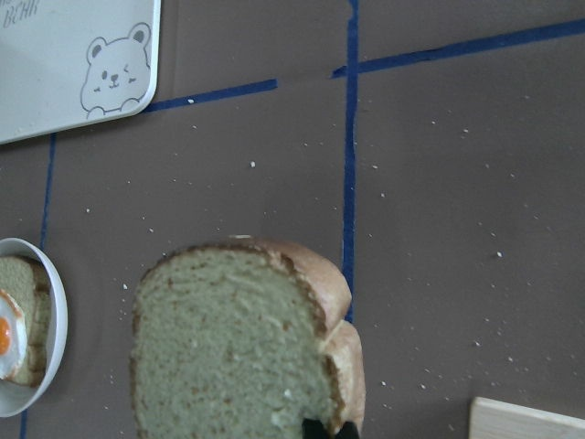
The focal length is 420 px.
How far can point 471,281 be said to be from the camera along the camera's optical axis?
11.74 inches

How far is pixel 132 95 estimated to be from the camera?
473 mm

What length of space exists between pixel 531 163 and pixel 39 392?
0.515 m

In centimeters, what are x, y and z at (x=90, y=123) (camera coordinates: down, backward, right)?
(-11.0, -48.9, -23.6)

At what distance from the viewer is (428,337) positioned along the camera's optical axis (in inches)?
12.07

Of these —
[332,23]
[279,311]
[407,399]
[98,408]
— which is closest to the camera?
[279,311]

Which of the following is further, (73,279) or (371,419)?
(73,279)

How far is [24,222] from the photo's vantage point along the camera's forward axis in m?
0.539

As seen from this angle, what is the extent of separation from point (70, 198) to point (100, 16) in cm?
22.5

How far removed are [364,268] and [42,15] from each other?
1.841 feet

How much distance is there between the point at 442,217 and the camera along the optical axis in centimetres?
31.1

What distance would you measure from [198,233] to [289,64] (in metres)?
0.181

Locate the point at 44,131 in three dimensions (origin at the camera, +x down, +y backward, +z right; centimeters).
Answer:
(-10.8, -52.6, -31.1)

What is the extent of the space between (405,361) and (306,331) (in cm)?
19.9

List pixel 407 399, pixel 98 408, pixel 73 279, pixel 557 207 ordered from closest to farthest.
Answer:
pixel 557 207, pixel 407 399, pixel 98 408, pixel 73 279

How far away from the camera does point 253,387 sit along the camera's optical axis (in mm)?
150

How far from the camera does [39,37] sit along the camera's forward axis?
569mm

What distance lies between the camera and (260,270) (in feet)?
0.486

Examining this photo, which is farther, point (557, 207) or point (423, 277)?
point (423, 277)

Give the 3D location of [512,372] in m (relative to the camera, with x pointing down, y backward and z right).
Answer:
(0.103, -0.280, 0.145)

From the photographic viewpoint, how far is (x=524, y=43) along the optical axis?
0.299m

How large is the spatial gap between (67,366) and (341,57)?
439 mm

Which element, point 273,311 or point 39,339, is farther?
point 39,339
